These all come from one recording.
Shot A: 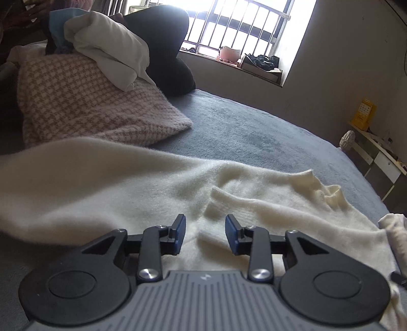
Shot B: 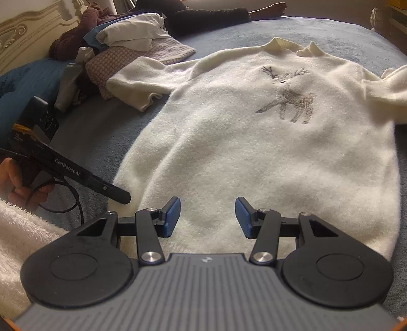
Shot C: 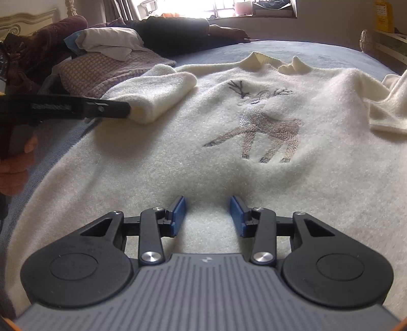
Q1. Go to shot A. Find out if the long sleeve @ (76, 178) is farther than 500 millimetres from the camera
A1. No

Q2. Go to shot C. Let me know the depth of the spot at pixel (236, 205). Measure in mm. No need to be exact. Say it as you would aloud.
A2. One hundred twenty millimetres

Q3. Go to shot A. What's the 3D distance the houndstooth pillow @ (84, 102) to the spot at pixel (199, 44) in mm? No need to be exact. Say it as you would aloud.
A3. Two thousand ninety-eight millimetres

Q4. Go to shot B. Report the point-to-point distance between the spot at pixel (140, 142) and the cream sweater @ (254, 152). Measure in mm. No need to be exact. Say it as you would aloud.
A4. One hundred ninety millimetres

